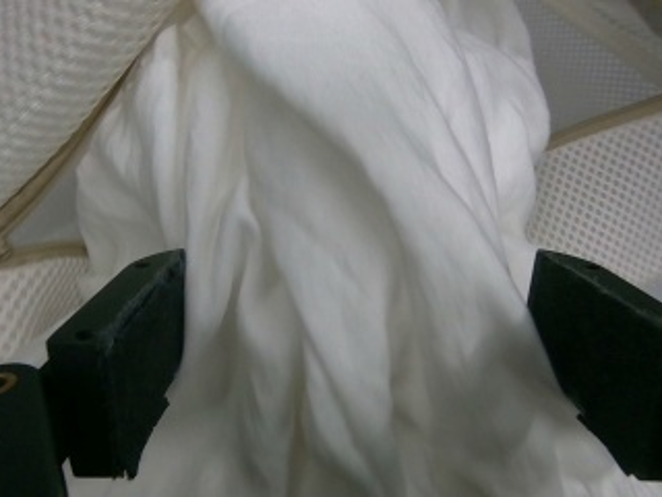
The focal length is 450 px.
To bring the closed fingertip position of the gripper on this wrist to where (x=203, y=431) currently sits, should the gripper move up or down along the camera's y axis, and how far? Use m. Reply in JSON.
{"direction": "down", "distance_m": 0.039}

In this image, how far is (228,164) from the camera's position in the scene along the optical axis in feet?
0.349

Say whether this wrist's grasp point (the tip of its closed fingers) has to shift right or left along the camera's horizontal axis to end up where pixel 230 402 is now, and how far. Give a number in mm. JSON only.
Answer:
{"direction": "left", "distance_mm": 32}

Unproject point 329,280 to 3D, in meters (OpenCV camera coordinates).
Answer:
(0.000, 0.007, 0.095)

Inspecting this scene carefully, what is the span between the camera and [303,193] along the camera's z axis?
0.320 ft

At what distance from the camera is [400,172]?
3.68 inches

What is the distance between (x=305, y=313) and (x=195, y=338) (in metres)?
0.029

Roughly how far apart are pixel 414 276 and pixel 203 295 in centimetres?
4.8

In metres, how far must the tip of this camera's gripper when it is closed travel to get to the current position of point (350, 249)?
0.018

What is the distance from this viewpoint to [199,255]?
0.102 metres

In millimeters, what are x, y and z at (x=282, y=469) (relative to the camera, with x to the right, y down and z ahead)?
(-11, 52, 104)

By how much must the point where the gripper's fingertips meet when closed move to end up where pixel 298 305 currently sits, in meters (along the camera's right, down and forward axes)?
(-0.014, 0.005, -0.019)

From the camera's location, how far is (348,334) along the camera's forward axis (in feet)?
0.307

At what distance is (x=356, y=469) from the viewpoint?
0.311 feet

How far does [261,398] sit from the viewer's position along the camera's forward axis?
10.0 centimetres

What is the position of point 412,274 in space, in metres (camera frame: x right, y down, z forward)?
(0.017, 0.005, 0.095)

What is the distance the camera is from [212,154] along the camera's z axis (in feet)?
0.345

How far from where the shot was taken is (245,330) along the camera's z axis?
0.100 m

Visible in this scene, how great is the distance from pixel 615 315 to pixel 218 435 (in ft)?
0.299

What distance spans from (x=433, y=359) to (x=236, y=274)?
0.154 feet

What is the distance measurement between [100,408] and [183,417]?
4.6 centimetres
